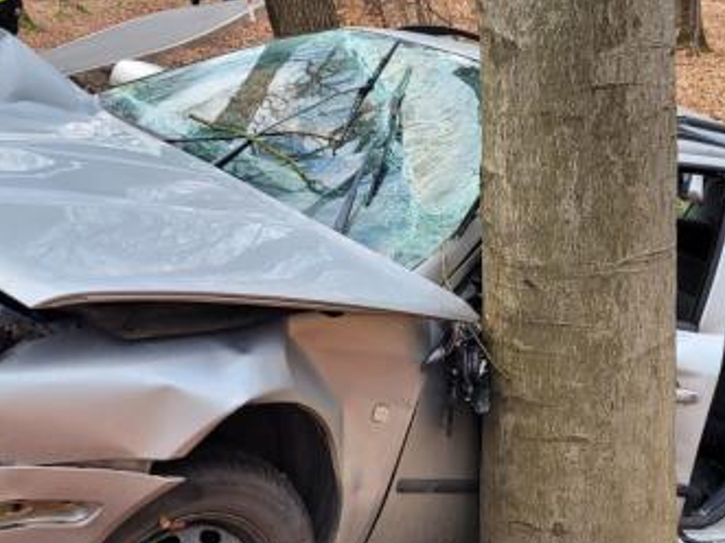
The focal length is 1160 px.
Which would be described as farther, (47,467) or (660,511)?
(660,511)

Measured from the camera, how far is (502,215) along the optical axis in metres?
3.02

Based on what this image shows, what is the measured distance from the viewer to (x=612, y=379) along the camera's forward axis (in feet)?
9.76

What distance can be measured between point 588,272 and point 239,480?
103 centimetres

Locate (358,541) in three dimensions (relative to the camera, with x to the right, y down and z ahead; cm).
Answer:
(-1, 78, 331)

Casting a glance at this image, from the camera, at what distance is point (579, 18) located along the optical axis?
277cm

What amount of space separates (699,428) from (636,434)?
79 centimetres

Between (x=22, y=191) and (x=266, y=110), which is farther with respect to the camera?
(x=266, y=110)

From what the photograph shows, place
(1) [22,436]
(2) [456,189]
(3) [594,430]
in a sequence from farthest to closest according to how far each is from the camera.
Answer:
1. (2) [456,189]
2. (3) [594,430]
3. (1) [22,436]

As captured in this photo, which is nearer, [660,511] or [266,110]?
[660,511]

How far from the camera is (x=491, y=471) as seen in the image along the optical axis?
10.6ft

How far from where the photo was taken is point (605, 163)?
2.84 meters

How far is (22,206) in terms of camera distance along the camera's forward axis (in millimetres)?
2955

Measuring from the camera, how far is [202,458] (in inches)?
115

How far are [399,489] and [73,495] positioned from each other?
1040mm

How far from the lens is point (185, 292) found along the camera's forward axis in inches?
105

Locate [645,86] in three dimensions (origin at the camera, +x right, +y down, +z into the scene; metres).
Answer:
(0.68, -0.44, 2.82)

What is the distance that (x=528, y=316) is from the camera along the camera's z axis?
3011 millimetres

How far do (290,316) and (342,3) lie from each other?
19871mm

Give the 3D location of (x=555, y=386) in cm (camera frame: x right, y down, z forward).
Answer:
(50, 30, 300)

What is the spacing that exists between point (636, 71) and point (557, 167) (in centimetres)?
29

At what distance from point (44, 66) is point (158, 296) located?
1974 mm

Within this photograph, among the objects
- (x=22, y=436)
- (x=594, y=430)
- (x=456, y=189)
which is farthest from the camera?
(x=456, y=189)
